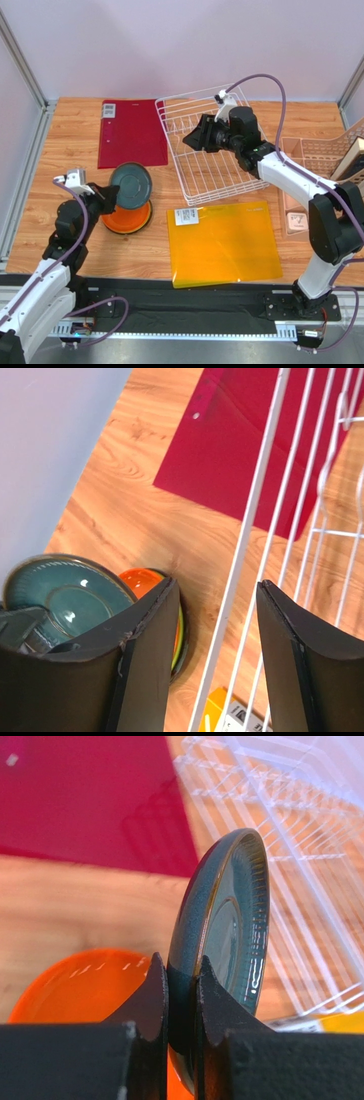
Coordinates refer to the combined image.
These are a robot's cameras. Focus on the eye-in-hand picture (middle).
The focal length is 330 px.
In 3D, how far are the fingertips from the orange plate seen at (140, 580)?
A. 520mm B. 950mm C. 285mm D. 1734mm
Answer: C
